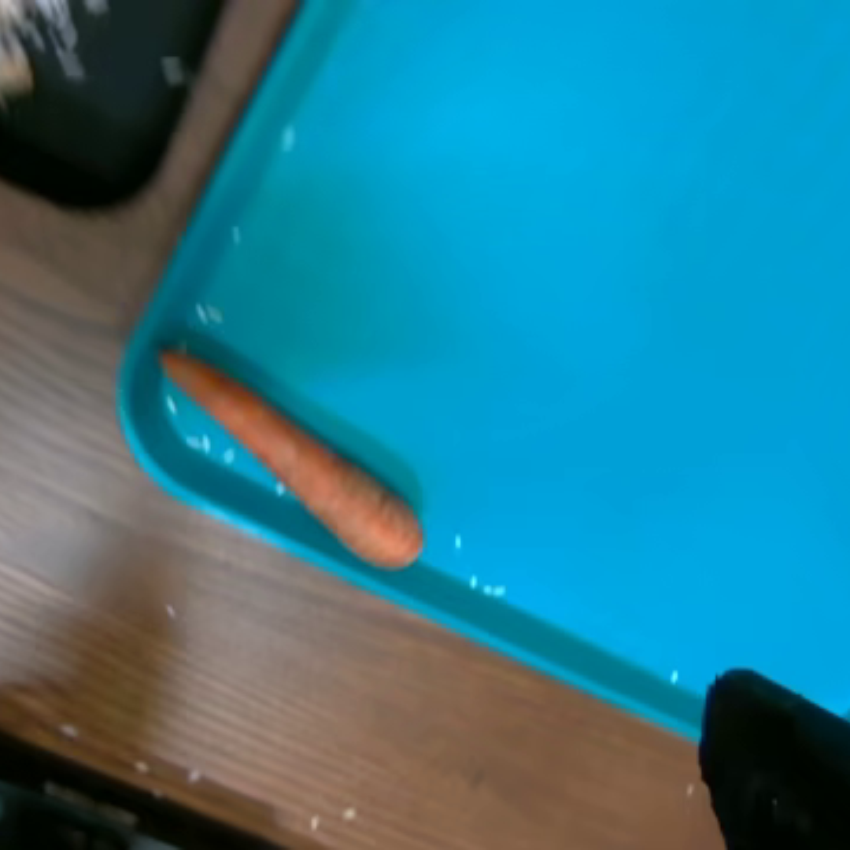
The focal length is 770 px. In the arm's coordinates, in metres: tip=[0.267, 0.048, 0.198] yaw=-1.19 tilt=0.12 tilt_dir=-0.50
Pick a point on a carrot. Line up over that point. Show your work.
Carrot: at (350, 504)
Going straight down, the gripper lands at: (285, 312)
Gap right in the picture ≈ 0.023 m
Gap up in the picture ≈ -0.069 m
Picture right, in the arm's axes = (cos(yaw), sin(yaw)) = (cos(-1.19), sin(-1.19)) = (0.372, -0.928)
Picture up, in the arm's axes = (-sin(yaw), cos(yaw)) = (0.928, 0.372)
Move = gap right × picture right + gap up × picture up = 0.023 × (0.372, -0.928) + (-0.069) × (0.928, 0.372) = (-0.055, -0.047) m
Target = tip + move = (0.267, 0.048) + (-0.055, -0.047) = (0.212, 0.001) m
Distance to move = √((-0.055)² + (-0.047)²) = 0.072 m
Lined up before moving (within 0.02 m)? 0.072 ≥ 0.02, so no
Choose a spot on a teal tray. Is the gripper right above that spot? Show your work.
Teal tray: at (638, 258)
Going straight down, the gripper lands at: (285, 312)
Gap right in the picture ≈ 0.134 m
Gap up in the picture ≈ 0.021 m
Picture right, in the arm's axes = (cos(yaw), sin(yaw)) = (cos(-1.19), sin(-1.19)) = (0.372, -0.928)
Picture up, in the arm's axes = (-sin(yaw), cos(yaw)) = (0.928, 0.372)
Move = gap right × picture right + gap up × picture up = 0.134 × (0.372, -0.928) + 0.021 × (0.928, 0.372) = (0.069, -0.117) m
Target = tip + move = (0.267, 0.048) + (0.069, -0.117) = (0.336, -0.069) m
Distance to move = √(0.069² + (-0.117)²) = 0.136 m
Lined up (within 0.02 m)? 0.136 ≥ 0.02, so no
